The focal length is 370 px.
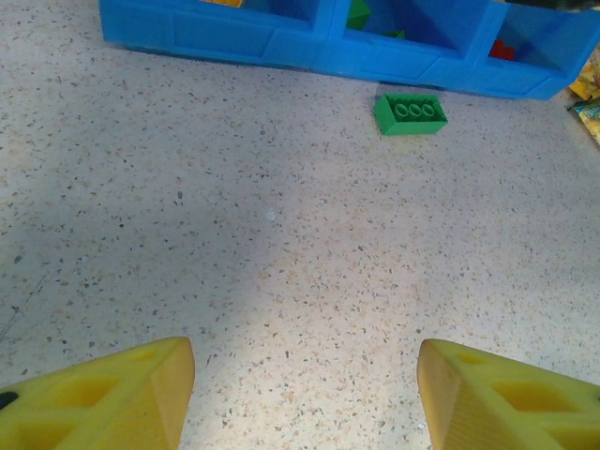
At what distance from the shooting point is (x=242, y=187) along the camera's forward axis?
26.2 centimetres

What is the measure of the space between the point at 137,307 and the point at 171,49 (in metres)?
0.175

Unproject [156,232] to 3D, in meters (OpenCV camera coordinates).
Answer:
(-0.090, 0.005, 0.228)

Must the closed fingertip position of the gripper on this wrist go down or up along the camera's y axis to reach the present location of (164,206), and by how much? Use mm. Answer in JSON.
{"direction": "up", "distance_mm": 46}

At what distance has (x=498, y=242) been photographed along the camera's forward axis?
337 millimetres

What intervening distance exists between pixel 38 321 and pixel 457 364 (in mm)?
205

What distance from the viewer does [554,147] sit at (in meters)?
0.435

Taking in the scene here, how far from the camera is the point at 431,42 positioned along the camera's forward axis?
1.189ft

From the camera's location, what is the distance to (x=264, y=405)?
0.697 ft

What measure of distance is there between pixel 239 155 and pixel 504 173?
282 mm

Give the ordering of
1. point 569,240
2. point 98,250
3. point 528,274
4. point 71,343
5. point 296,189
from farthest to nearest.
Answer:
1. point 569,240
2. point 528,274
3. point 296,189
4. point 98,250
5. point 71,343

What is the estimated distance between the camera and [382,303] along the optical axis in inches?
10.52

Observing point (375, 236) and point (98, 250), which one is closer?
point (98, 250)

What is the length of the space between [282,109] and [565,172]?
350 millimetres

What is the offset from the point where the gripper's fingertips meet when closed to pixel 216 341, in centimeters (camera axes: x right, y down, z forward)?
(-5.1, 3.5, 12.3)

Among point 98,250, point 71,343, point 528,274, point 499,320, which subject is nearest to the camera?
point 71,343

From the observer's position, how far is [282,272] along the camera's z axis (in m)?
0.249

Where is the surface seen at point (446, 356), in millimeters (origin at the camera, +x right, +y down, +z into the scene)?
(31, 28, 77)

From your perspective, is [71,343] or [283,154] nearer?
[71,343]

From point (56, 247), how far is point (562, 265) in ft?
1.402

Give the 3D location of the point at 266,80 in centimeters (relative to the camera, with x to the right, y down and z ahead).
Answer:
(-2.8, -12.3, 31.0)

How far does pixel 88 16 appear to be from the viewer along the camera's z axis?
27.0 cm

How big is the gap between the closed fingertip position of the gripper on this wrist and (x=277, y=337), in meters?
0.143

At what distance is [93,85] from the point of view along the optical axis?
0.823 feet

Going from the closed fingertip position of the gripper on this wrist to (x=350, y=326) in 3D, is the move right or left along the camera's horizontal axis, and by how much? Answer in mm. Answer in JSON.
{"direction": "right", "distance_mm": 33}

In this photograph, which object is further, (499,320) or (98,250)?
(499,320)

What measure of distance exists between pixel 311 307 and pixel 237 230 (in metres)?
0.072
